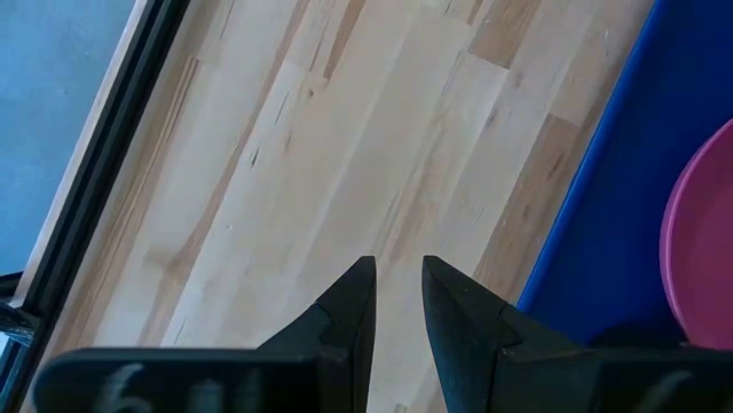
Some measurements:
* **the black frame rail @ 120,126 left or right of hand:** left
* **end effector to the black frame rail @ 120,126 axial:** 22.7 centimetres
